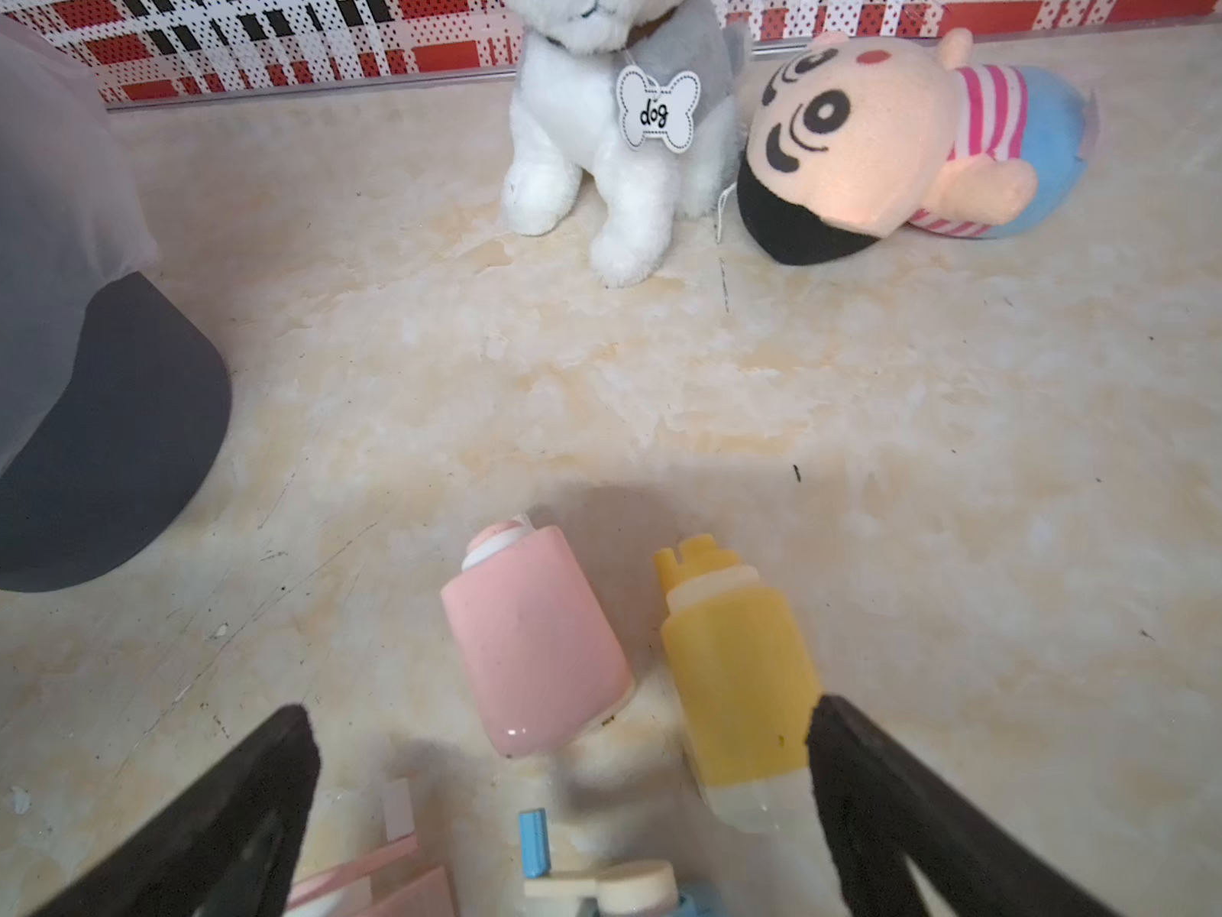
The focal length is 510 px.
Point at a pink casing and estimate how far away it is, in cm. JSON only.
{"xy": [547, 670], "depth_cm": 18.2}
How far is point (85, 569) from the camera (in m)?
0.30
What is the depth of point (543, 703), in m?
0.18
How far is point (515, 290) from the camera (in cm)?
36.2
